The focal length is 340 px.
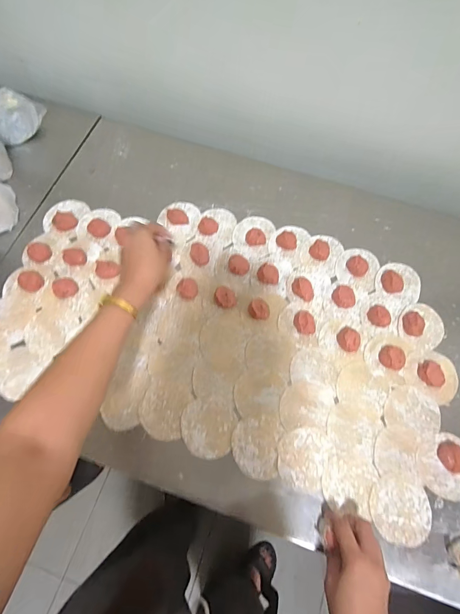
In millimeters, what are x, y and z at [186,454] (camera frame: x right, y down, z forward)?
(-61, 208, 479)

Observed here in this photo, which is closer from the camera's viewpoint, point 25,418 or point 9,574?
point 9,574

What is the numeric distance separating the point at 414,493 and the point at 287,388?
0.22 meters

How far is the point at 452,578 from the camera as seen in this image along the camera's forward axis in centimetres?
43.4

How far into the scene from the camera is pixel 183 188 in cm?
66.6

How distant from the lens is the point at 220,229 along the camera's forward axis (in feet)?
2.03

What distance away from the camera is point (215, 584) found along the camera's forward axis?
40.55 inches

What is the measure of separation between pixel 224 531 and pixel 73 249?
3.297 ft

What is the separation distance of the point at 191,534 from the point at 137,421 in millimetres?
817

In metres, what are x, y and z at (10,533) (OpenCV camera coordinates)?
(-0.140, 0.144, 0.217)

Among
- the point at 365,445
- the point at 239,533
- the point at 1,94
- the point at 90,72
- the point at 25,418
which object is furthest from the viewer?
the point at 239,533

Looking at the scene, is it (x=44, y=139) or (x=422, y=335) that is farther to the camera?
(x=44, y=139)

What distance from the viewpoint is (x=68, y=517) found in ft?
3.58

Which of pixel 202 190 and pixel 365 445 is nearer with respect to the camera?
pixel 365 445

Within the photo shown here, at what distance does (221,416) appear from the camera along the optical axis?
19.69 inches

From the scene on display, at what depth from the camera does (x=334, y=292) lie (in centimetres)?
57.3

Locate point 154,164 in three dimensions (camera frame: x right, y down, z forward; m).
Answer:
(-0.150, -0.282, 0.674)

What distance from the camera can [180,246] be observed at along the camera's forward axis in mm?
604

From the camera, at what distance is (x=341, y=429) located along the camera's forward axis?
49.6 centimetres

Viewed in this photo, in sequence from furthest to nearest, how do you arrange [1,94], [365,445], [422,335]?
[1,94], [422,335], [365,445]

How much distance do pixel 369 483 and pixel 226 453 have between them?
0.20 meters

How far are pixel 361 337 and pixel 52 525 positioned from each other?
1.12m

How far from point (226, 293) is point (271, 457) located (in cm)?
25.3
